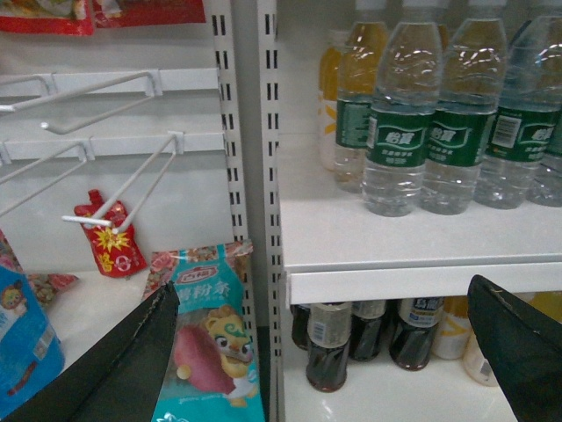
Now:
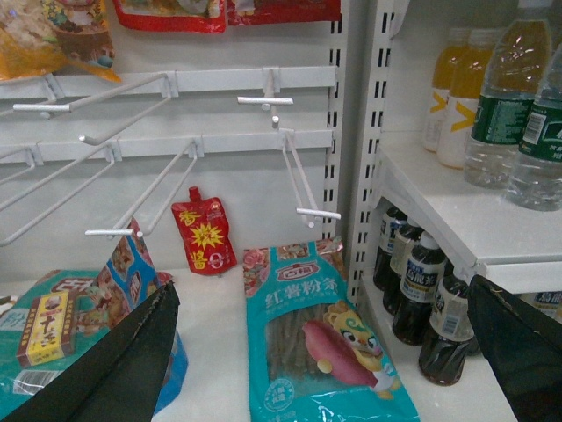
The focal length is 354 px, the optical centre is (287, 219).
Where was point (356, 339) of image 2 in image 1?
[227, 345]
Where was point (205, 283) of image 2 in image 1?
[111, 286]
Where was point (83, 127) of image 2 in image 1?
out of view
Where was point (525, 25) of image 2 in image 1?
[362, 27]
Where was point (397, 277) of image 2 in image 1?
hidden
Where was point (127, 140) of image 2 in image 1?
[14, 142]
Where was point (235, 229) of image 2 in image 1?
[144, 231]
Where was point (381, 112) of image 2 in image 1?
[276, 115]
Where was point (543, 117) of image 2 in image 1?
[375, 121]
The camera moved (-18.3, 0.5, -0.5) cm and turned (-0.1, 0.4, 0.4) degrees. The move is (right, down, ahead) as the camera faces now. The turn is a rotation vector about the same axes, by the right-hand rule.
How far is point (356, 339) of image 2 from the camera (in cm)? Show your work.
Same point in image 1: (227, 345)
Lens distortion: small
Corrected for the turn = (227, 345) rotated by (0.1, -0.4, -0.4) degrees = (225, 345)
Parallax in x = 225 - 356 = -131 px
Pixels from centre = 225 - 287 = -62 px
Depth = (focal length × move right - pixels from centre × move ahead) / parallax = (354 × (-18.3) - (-62) × (-0.5)) / (-131) = (-6478.2 - 31) / (-131) = -6509.2 / (-131) = 49.7 cm
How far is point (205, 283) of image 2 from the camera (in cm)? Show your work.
Same point in image 1: (111, 286)
Lens distortion: small
Corrected for the turn = (111, 286) rotated by (0.1, -0.4, -0.4) degrees = (108, 287)
Parallax in x = 108 - 205 = -97 px
Pixels from centre = 108 - 287 = -179 px
Depth = (focal length × move right - pixels from centre × move ahead) / parallax = (354 × (-18.3) - (-179) × (-0.5)) / (-97) = (-6478.2 - 89.5) / (-97) = -6567.7 / (-97) = 67.7 cm
